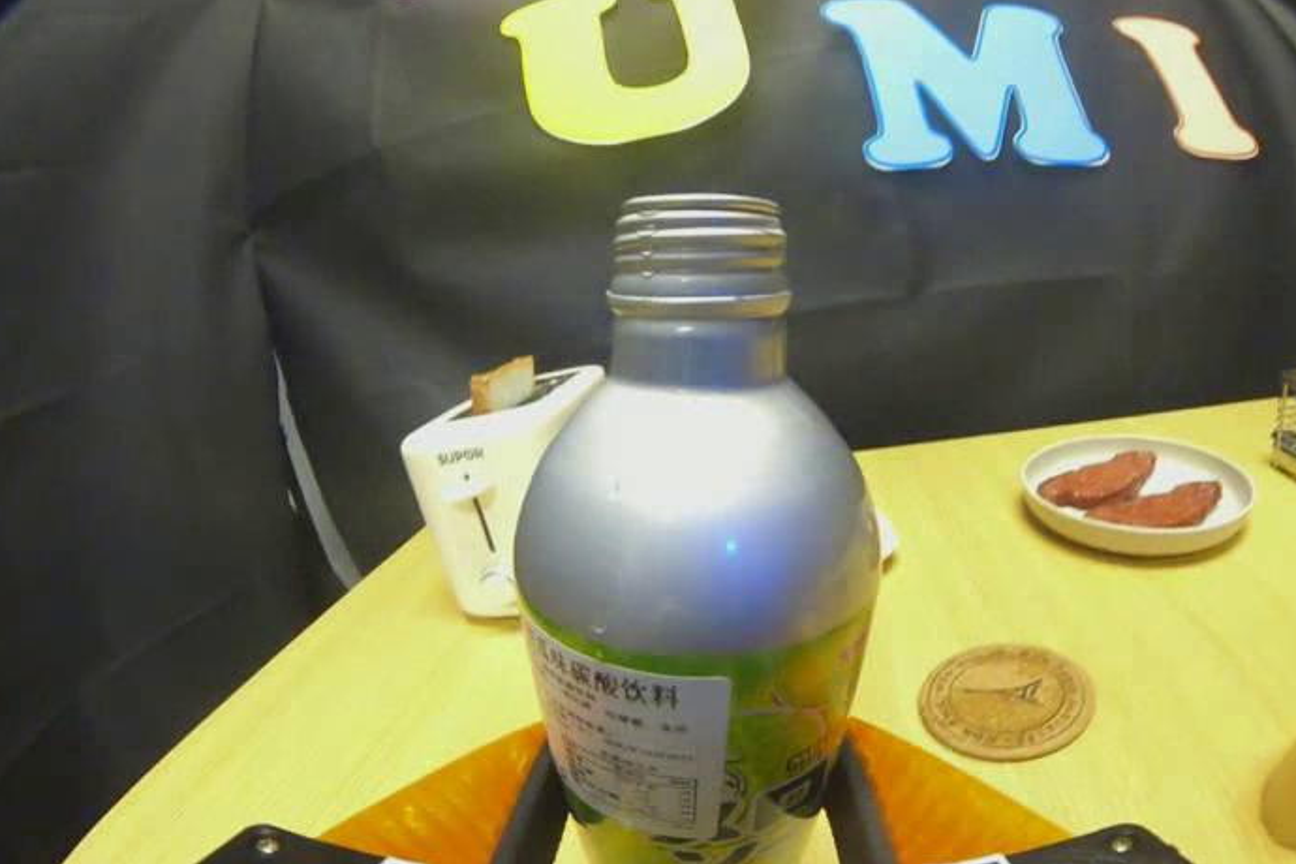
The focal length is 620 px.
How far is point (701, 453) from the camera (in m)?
0.086
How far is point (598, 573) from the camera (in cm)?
8.4
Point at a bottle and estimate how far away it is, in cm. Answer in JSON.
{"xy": [695, 573], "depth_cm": 8.2}
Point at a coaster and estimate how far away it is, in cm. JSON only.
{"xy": [1005, 701], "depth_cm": 25.8}
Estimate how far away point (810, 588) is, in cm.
8.6
